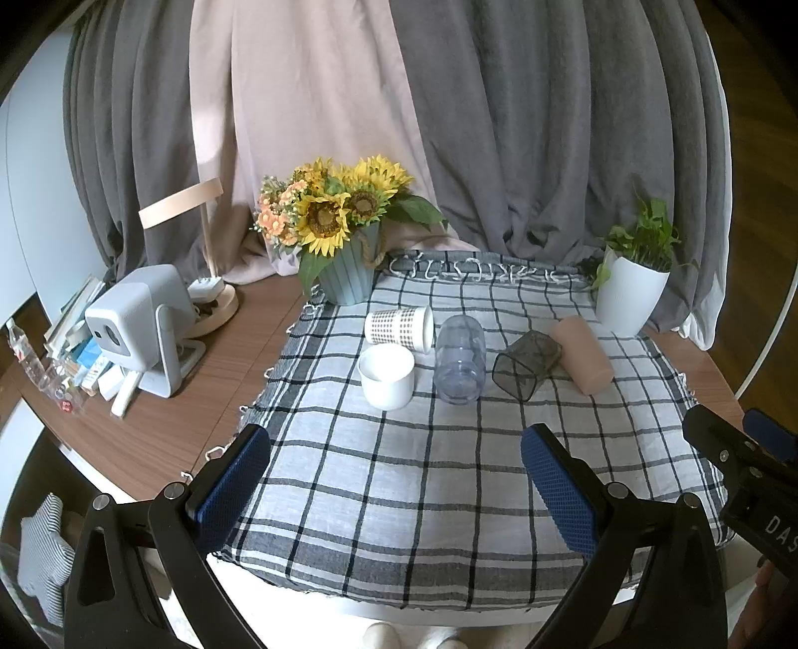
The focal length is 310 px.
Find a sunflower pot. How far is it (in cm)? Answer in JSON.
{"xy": [347, 280], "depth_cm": 53.8}
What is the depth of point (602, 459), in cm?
29.1
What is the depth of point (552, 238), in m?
0.538
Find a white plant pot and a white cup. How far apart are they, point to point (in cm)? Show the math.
White plant pot: pixel (633, 289), depth ≈ 40.6 cm
White cup: pixel (386, 366), depth ≈ 38.0 cm
Offset in the image plane ≈ 43.6 cm
Depth offset = 40.6 - 38.0 = 2.6 cm
Straight-line distance = √(offset in the image plane² + depth offset²) = √(43.6² + 2.6²) = 43.7 cm
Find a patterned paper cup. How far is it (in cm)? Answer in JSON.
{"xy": [408, 327], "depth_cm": 42.6}
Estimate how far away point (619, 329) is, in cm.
46.9
